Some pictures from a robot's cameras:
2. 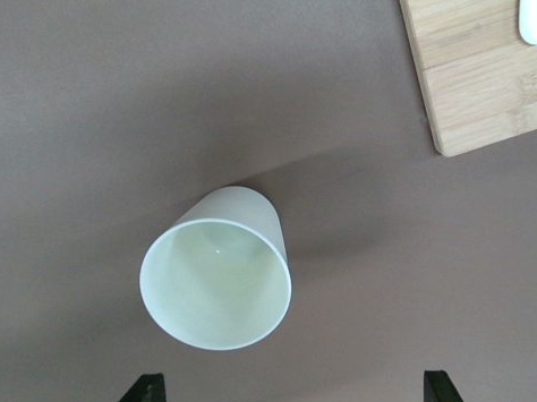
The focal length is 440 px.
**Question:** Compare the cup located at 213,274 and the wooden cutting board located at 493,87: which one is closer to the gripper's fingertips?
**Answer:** the cup

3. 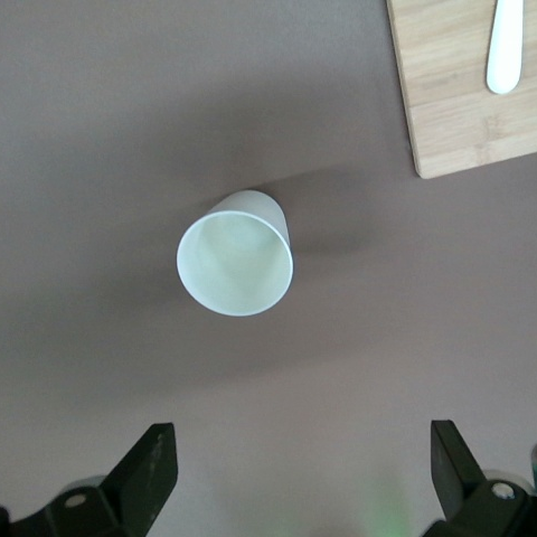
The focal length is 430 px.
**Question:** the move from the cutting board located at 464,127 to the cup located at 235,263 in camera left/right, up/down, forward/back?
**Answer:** left by 6.8 in, down by 3.9 in, forward by 1.1 in

